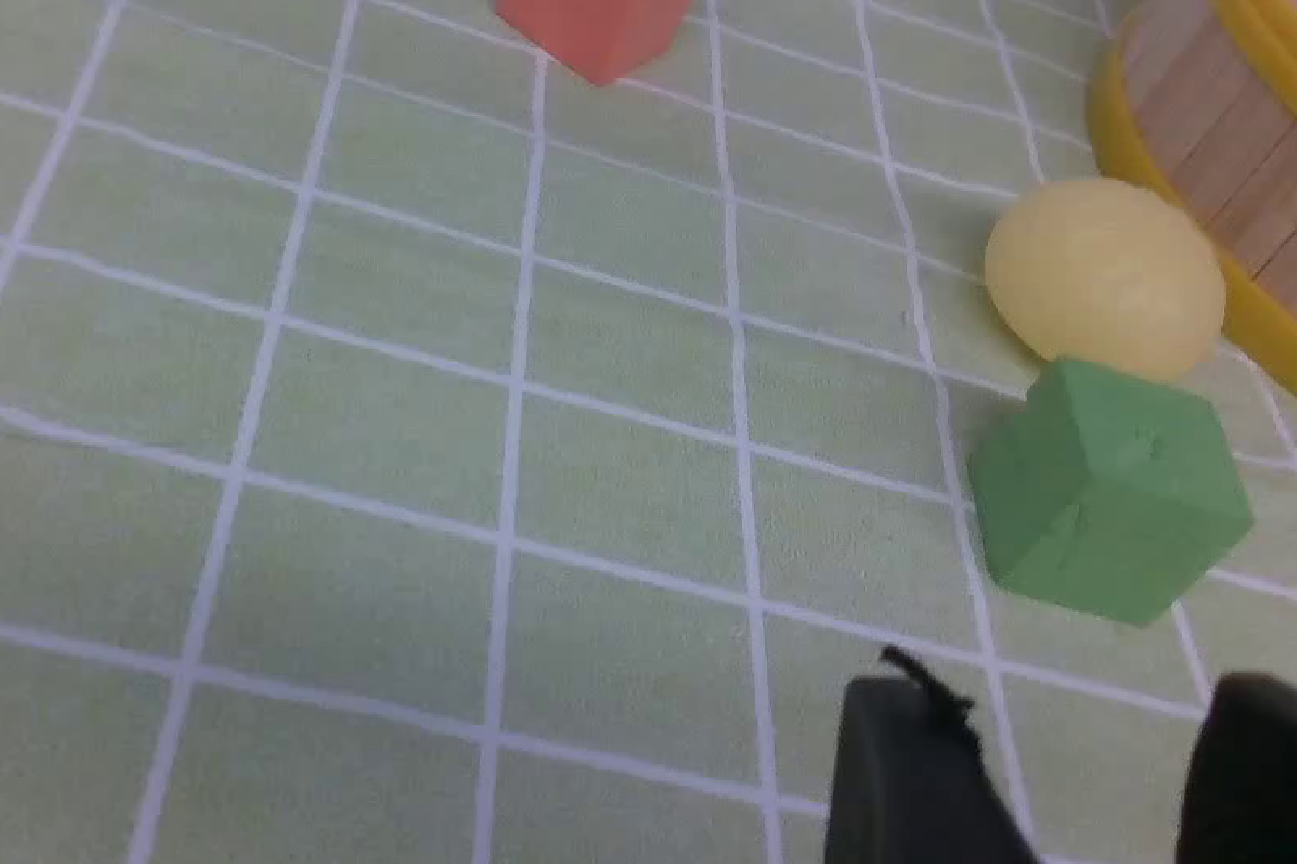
Width across the green cube, please.
1. 2.9 centimeters
2. 5.3 centimeters
2
Depth to the green cube, please.
1. 26.8 centimeters
2. 15.3 centimeters
1
